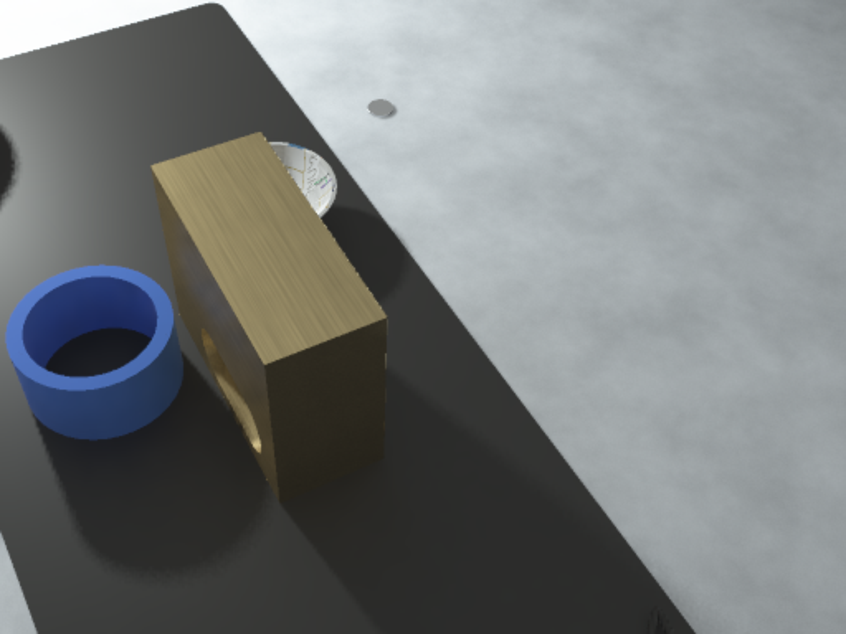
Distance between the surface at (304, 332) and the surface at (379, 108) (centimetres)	35.4
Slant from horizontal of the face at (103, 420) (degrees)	90
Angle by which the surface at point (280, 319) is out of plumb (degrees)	90
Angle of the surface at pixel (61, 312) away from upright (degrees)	0
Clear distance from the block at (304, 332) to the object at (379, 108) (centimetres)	18.4
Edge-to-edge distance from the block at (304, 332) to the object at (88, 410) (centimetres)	1.0
